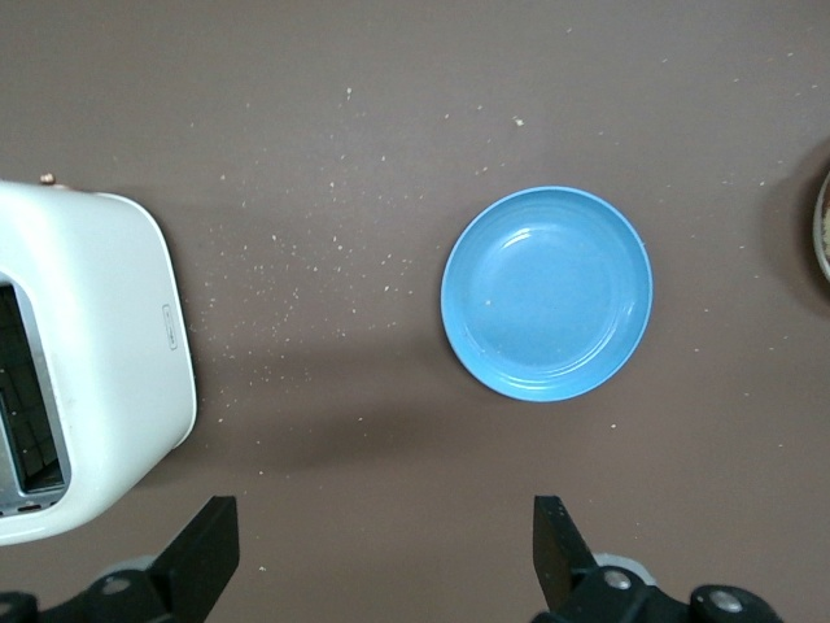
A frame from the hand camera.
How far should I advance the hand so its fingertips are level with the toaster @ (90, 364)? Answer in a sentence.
Counting only the direction the gripper points, the toaster @ (90, 364) is ahead of the jaw tips by 13.9 cm.

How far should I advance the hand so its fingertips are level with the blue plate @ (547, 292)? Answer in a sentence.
Counting only the direction the gripper points, the blue plate @ (547, 292) is ahead of the jaw tips by 31.8 cm.

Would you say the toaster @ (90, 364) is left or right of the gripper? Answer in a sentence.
For alignment with the toaster @ (90, 364), the direction of travel is left.

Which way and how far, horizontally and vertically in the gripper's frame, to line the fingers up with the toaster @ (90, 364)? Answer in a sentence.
The alignment correction needed for the toaster @ (90, 364) in the gripper's frame is 18.9 cm left and 2.2 cm up.

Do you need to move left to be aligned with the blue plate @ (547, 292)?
nope

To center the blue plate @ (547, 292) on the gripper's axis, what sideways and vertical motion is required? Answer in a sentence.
The in-plane displacement from the gripper axis to the blue plate @ (547, 292) amounts to 13.2 cm right and 5.7 cm up.

